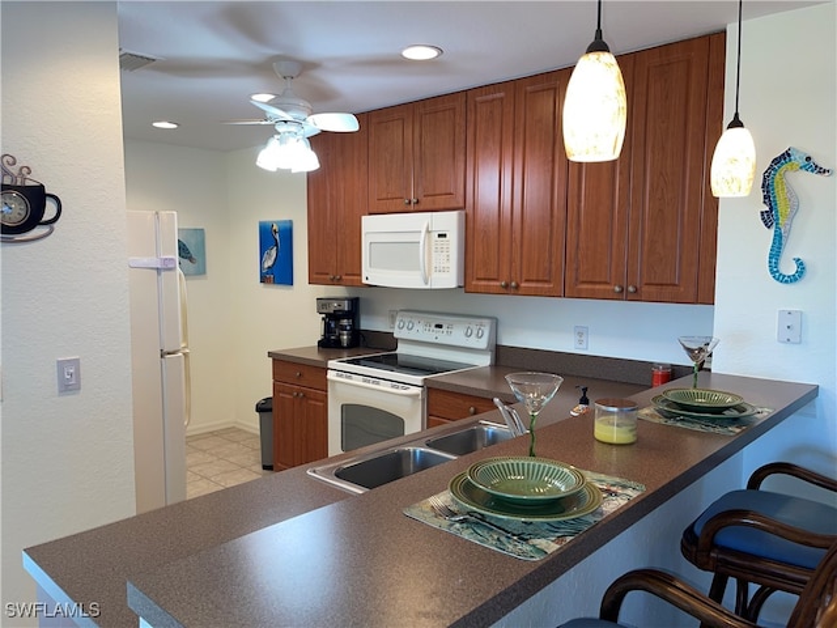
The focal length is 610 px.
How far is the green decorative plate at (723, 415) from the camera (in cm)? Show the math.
Edges: (653, 405), (757, 413)
True span ≈ 30.4 cm
Span in pixels = √((757 - 653)² + (413 - 405)²) = 104 px
Depth = focal length × true span / span in pixels = 610 × 30.4 / 104 = 178.3 cm
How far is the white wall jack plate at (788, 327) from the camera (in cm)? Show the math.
Edges: (789, 309), (789, 344)
True span ≈ 12.4 cm
Span in pixels = 344 - 309 = 35 px
Depth = focal length × true span / span in pixels = 610 × 12.4 / 35 = 216.1 cm
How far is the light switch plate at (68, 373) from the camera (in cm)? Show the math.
Edges: (68, 357), (69, 393)
True span ≈ 12.2 cm
Span in pixels = √((69 - 68)² + (393 - 357)²) = 36 px
Depth = focal length × true span / span in pixels = 610 × 12.2 / 36 = 206.7 cm
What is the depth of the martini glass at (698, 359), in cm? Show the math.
Edges: (695, 336), (695, 387)
True span ≈ 17.8 cm
Span in pixels = 387 - 336 = 51 px
Depth = focal length × true span / span in pixels = 610 × 17.8 / 51 = 212.9 cm
